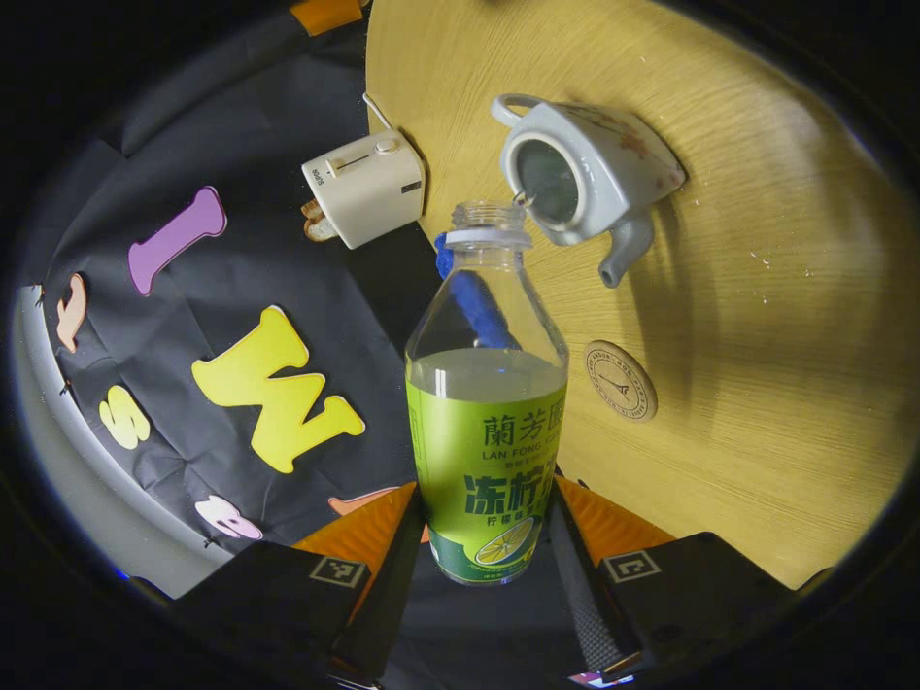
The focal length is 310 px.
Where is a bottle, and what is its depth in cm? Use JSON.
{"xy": [487, 348], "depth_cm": 9.6}
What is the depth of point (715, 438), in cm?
19.3
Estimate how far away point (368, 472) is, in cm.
62.0
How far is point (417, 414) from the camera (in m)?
0.11
